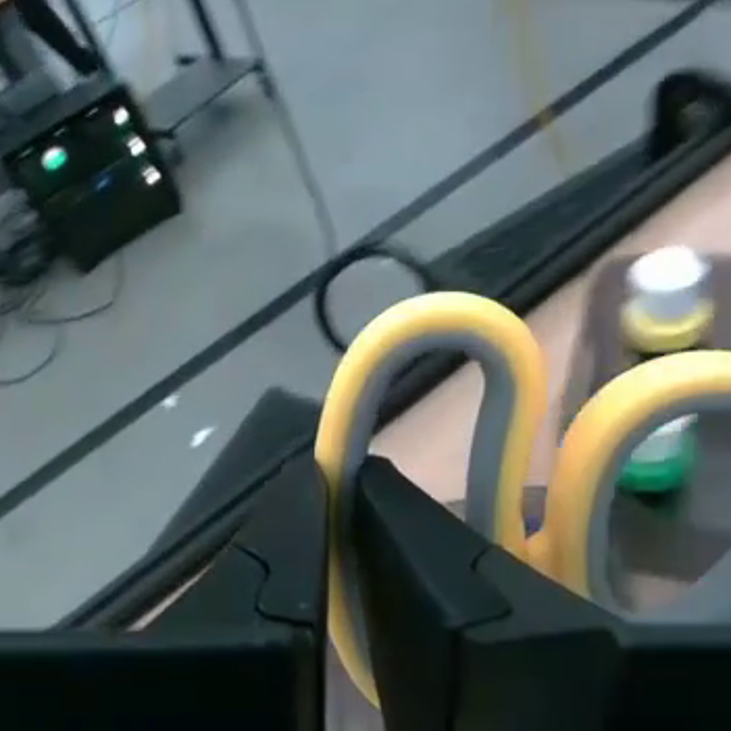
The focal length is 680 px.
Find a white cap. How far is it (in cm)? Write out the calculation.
Pixel: (669, 273)
Edges: (668, 246), (668, 321)
Span in pixels = 321 - 246 = 75 px
Physical span ≈ 3.3 cm
Depth = focal length × physical span / span in pixels = 680 × 3.3 / 75 = 29.9 cm
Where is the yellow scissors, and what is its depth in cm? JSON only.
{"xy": [696, 380], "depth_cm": 9.0}
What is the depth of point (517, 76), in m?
2.351
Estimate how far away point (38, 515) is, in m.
1.650
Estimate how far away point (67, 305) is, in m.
2.273
